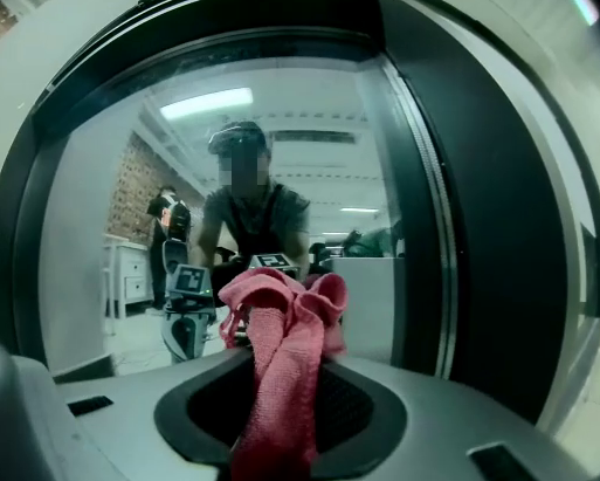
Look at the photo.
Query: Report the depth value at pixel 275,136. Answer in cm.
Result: 280.2 cm
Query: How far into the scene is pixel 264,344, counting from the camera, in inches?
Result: 3.3 in
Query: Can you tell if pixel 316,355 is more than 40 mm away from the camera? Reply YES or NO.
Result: YES
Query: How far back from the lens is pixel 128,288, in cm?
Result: 124.3 cm
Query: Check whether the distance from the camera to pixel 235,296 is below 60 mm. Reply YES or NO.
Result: NO
